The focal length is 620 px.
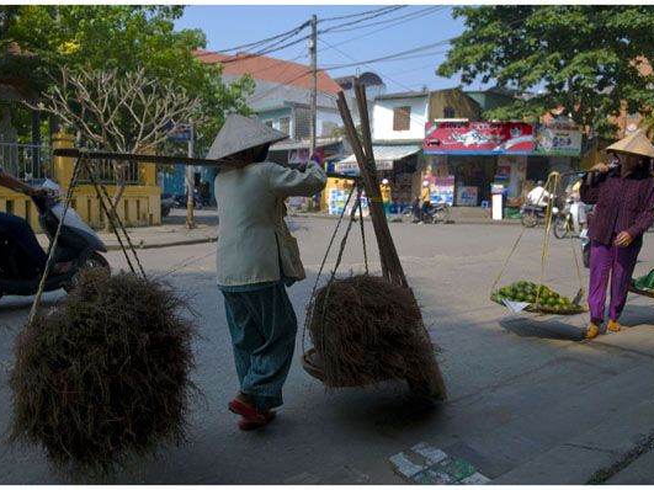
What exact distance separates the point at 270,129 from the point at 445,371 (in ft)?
6.97

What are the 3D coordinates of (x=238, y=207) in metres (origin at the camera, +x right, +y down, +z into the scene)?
(-0.43, -0.18, 2.95)

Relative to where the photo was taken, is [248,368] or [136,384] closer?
[136,384]

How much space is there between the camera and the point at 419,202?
2142 centimetres

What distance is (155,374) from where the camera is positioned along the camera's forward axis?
2.49 meters

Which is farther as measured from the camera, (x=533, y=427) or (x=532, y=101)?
(x=532, y=101)

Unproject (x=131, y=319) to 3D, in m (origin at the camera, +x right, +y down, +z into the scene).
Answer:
(-0.79, 0.30, 2.48)

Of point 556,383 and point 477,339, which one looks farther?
point 477,339

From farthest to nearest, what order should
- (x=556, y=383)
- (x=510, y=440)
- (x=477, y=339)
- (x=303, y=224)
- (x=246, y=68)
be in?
1. (x=246, y=68)
2. (x=303, y=224)
3. (x=477, y=339)
4. (x=556, y=383)
5. (x=510, y=440)

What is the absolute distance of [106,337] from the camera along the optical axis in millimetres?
2387

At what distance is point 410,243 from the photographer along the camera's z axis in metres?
13.2

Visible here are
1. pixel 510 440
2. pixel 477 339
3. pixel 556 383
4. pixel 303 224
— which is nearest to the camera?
pixel 510 440

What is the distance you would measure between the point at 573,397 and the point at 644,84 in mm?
19951

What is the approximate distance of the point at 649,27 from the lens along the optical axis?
18.8 m

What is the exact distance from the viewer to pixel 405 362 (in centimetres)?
316

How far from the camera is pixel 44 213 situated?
18.8ft

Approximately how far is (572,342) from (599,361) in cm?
50

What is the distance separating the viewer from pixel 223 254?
9.84 feet

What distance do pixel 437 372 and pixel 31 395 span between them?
81.4 inches

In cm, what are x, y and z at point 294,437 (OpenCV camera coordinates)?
(-16, 96, 309)

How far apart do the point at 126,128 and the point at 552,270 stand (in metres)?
12.5

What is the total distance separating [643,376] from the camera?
4063mm

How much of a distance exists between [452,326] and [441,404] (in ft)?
6.75
